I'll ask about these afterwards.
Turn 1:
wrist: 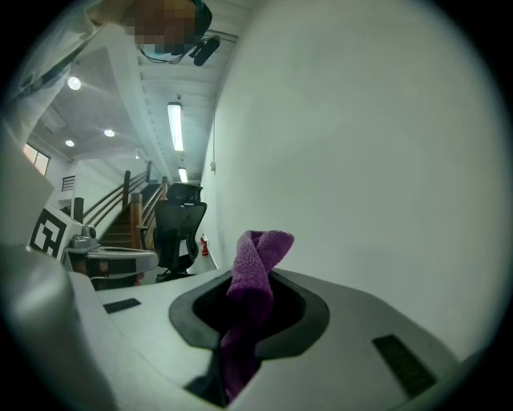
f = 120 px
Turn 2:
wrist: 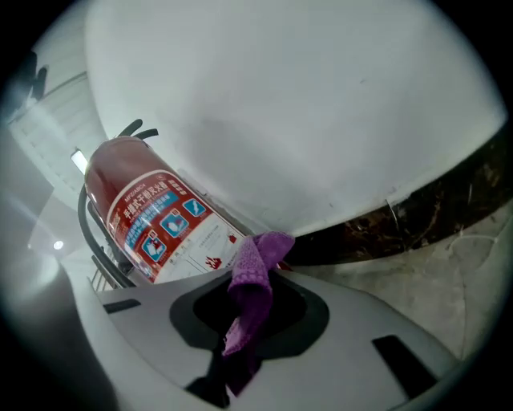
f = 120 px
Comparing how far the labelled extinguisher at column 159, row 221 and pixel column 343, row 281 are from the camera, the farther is pixel column 343, row 281.
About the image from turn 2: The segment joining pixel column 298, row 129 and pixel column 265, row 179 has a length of 0.079 m.
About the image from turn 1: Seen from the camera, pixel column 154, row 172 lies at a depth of 3.045 m.
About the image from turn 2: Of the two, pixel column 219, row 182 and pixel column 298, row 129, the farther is pixel column 219, row 182.
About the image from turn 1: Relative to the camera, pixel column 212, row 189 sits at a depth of 1.451 m.
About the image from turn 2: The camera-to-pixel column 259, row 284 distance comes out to 0.074 m.
